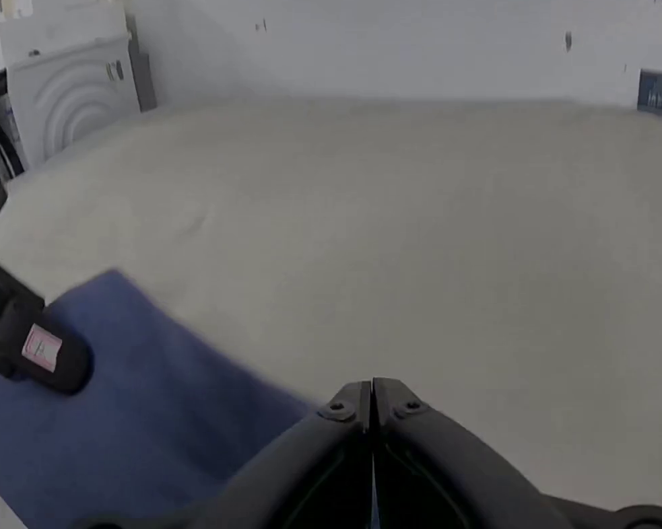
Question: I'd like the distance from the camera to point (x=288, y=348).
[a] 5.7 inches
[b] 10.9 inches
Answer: [b] 10.9 inches

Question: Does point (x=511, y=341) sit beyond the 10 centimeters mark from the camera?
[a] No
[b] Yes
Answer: [b] Yes

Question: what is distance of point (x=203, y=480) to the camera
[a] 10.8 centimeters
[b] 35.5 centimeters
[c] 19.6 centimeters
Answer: [c] 19.6 centimeters

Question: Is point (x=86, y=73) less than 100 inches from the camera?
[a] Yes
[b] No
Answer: [a] Yes

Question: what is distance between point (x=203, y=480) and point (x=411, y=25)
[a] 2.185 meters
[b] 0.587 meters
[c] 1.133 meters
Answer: [c] 1.133 meters

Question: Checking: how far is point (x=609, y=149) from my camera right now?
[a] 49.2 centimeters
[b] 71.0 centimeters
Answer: [a] 49.2 centimeters

